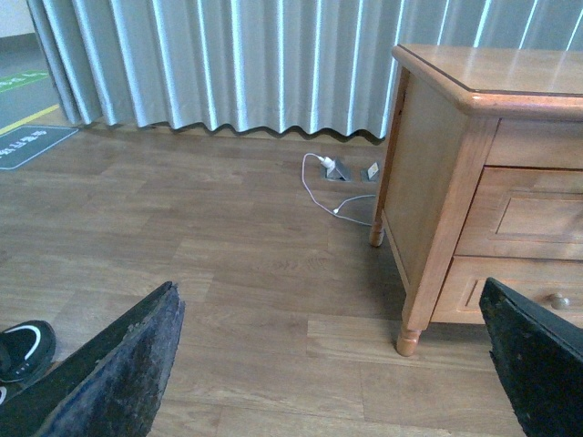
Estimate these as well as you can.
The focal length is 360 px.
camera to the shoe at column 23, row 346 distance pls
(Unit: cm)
64.2 cm.
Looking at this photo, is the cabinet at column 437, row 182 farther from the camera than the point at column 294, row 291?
No.
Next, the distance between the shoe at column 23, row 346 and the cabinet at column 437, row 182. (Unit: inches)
29.7 in.
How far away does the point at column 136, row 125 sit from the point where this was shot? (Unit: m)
1.785 m.
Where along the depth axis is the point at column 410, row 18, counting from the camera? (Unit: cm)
143.8 cm.
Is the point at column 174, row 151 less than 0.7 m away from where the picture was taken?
No.
